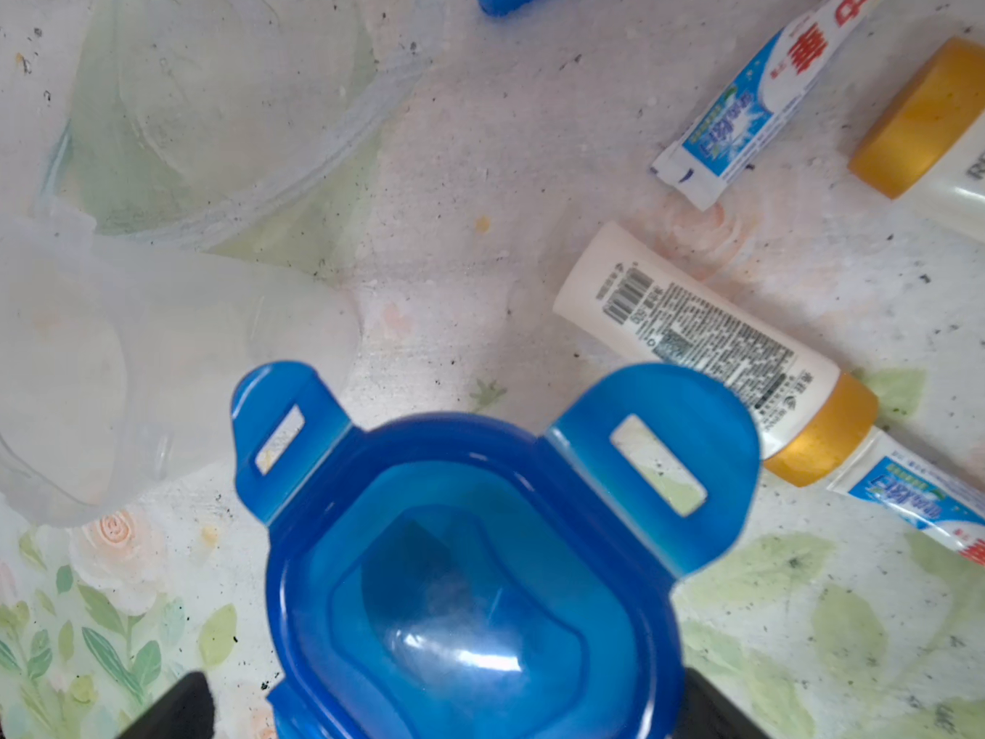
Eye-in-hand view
How far are the fingers' ends from the tiny toothpaste tube at (752,109), in meters? Tell me briefly. From the fingertips, the distance to the tiny toothpaste tube at (752,109) comes to 0.208 m.
In a straight line, how far is the bottle at (984,146) from the fingertips, in meters? Tell me briefly. The distance from the fingertips to the bottle at (984,146) is 0.219 m.
